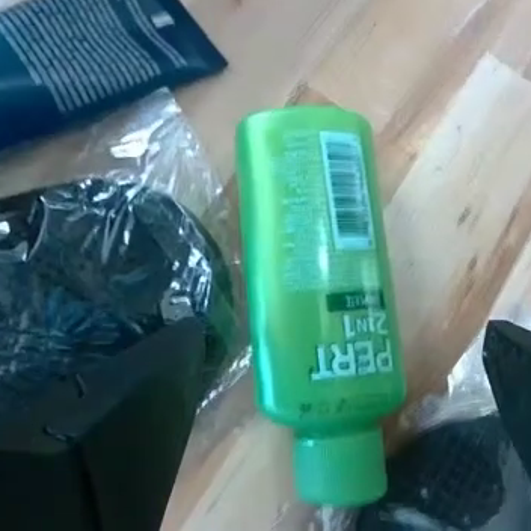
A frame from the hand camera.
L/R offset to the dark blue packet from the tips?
left: 8.2 cm
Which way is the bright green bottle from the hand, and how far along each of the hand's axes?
left: 0.5 cm, up: 0.9 cm and forward: 0.9 cm
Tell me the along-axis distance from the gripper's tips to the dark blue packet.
3.3 cm
